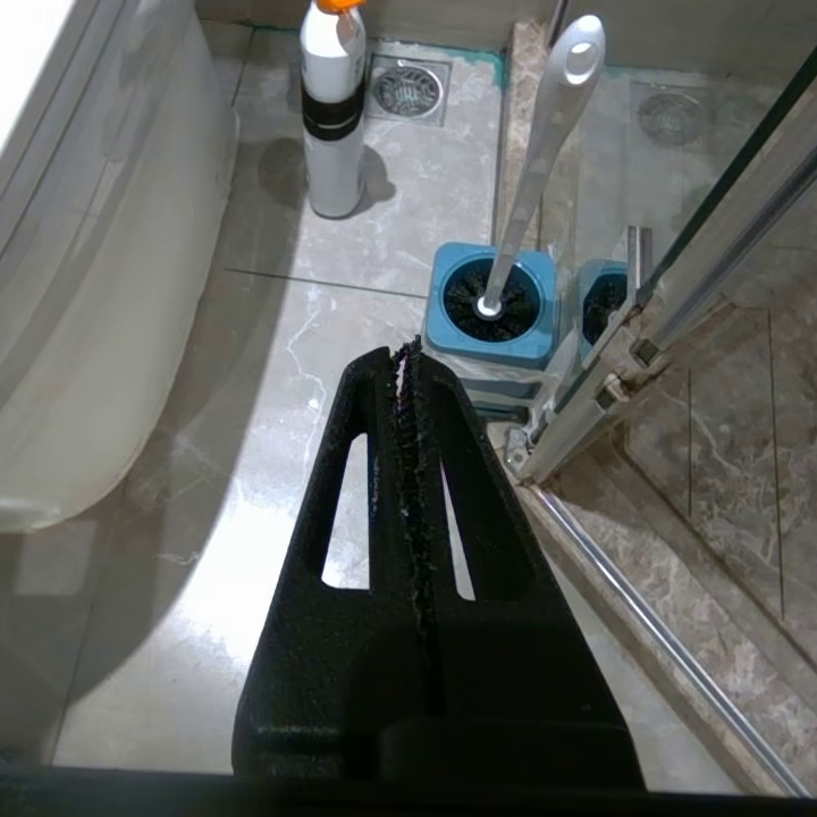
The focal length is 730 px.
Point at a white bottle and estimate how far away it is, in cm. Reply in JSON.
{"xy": [334, 35], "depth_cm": 61.0}
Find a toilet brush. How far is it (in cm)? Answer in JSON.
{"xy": [495, 285], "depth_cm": 56.3}
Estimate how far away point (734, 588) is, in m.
0.628
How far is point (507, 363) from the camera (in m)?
0.579
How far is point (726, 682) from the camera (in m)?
0.583
